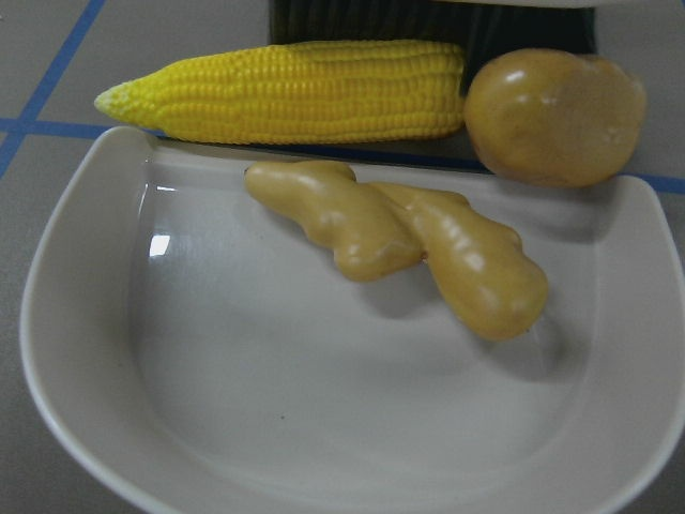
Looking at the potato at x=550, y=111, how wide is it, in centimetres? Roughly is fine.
7 centimetres.
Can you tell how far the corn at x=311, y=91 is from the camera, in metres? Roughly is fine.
0.23 metres.
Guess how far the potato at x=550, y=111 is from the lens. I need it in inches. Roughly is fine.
8 inches.
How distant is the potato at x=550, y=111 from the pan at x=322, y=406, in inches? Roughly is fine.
6 inches.
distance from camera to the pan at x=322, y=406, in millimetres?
191 millimetres.
